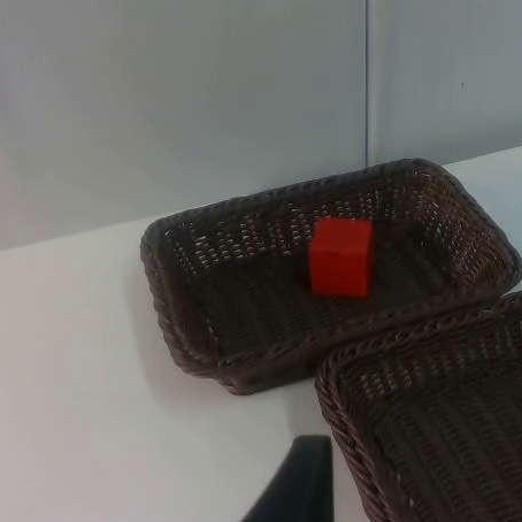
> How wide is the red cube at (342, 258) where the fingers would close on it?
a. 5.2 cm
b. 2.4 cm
a
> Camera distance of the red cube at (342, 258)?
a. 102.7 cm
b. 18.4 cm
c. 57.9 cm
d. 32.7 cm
c
